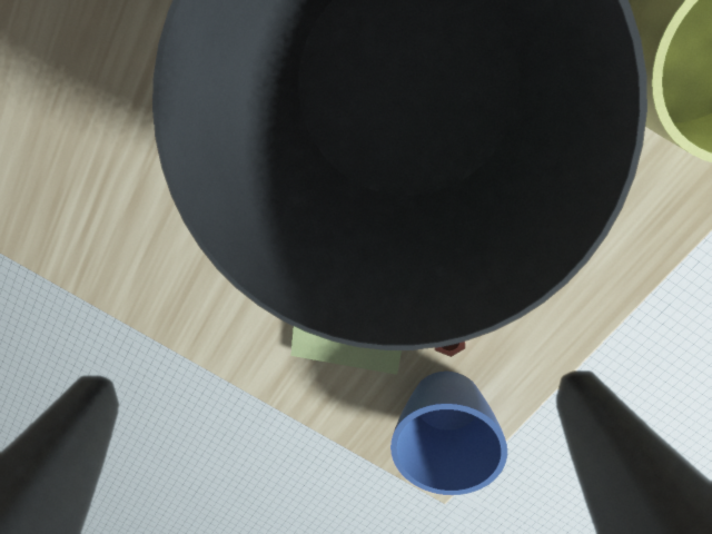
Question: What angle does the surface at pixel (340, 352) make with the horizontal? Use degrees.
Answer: 0°

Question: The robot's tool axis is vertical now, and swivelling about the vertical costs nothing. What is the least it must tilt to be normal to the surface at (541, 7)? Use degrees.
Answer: 78°

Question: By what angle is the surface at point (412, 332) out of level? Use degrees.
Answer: 90°

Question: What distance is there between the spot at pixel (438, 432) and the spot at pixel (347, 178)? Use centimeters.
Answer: 18.3 cm

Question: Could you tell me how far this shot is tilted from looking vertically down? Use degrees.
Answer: 25°

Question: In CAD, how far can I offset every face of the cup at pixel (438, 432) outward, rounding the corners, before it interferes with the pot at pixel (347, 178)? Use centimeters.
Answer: 9.4 cm

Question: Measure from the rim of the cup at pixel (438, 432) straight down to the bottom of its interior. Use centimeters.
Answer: 4.4 cm

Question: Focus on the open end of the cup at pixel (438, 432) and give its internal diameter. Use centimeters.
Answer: 6.1 cm

